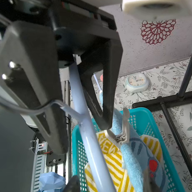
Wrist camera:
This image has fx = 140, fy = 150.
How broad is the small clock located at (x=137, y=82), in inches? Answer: 4.6 in
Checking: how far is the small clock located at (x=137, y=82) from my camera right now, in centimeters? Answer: 65.1 cm
